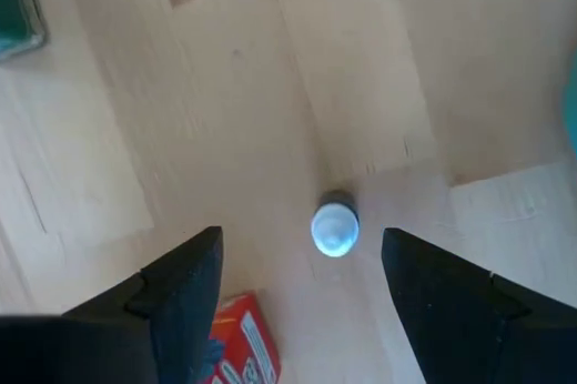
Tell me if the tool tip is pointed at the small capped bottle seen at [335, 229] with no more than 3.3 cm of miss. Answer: Yes.
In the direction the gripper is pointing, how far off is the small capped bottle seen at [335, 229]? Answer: It's 2.2 cm.
